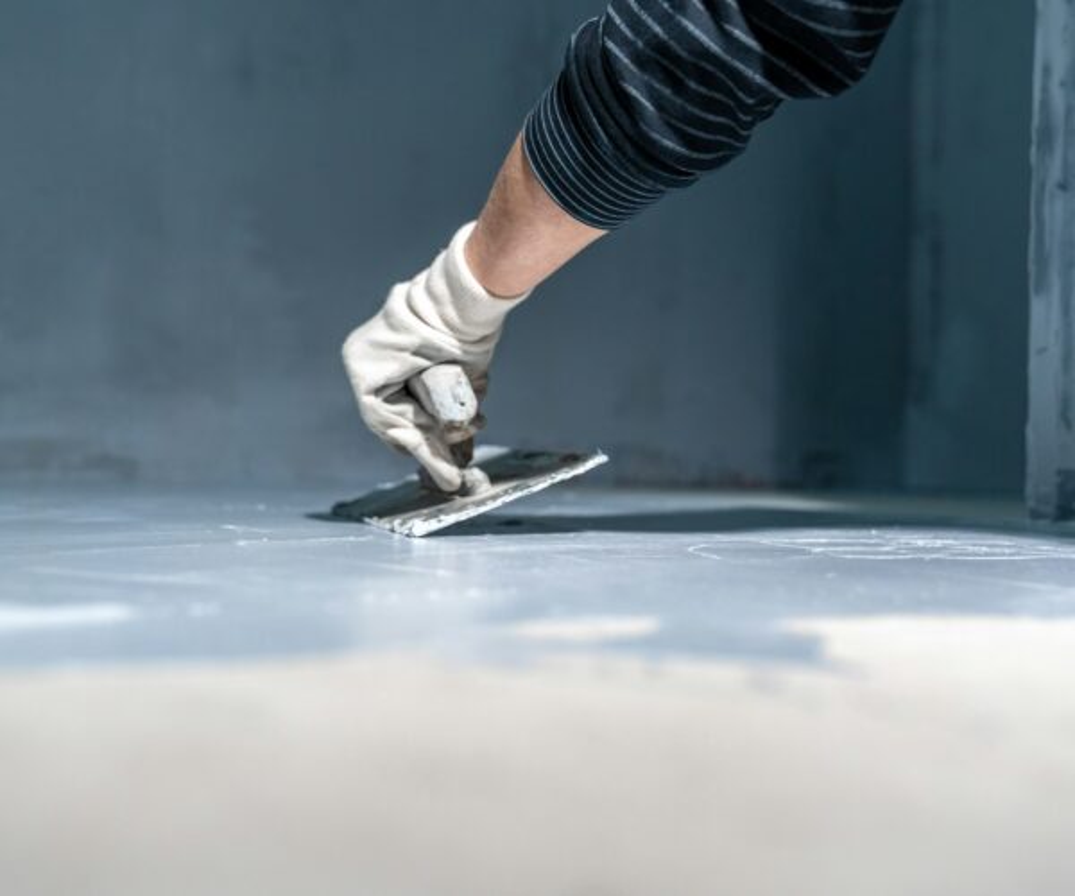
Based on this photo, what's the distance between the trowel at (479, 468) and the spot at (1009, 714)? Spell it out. Sixty-one centimetres.
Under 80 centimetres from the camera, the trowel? No.
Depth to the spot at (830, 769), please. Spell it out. Seventy-three centimetres.
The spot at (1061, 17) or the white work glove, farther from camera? The spot at (1061, 17).
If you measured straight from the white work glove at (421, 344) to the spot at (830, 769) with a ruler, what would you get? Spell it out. Fifty-seven centimetres.
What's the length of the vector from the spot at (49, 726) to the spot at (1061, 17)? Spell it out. One hundred four centimetres.
